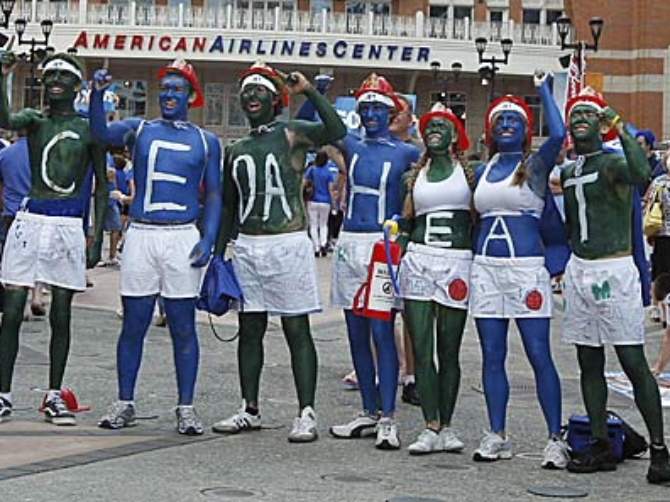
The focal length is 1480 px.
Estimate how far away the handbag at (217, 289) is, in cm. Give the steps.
Endpoints: (218, 256), (218, 316)
Real size ≈ 36.0 cm
Apparent size = 316 - 256 = 60 px
Depth = focal length · real size / apparent size = 1480 · 36.0 / 60 = 888.0 cm
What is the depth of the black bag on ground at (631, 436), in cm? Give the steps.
Endpoints: (610, 410), (626, 459)
Real size ≈ 29.7 cm
Apparent size = √((626 - 610)² + (459 - 410)²) = 52 px
Depth = focal length · real size / apparent size = 1480 · 29.7 / 52 = 845.3 cm
